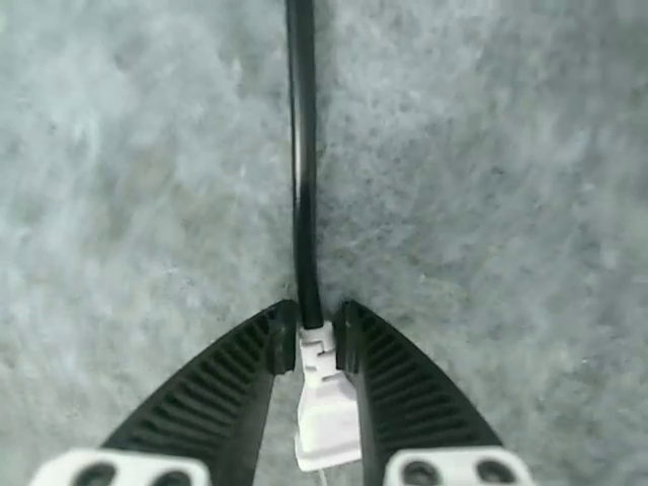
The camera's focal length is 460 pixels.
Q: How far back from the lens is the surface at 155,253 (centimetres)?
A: 11.9 cm
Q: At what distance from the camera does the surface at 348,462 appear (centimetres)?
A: 13.8 cm
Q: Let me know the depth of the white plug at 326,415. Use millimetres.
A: 130 mm
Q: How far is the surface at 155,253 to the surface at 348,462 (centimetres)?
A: 8.3 cm
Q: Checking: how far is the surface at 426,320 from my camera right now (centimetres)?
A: 12.6 cm
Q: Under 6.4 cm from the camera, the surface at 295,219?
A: no
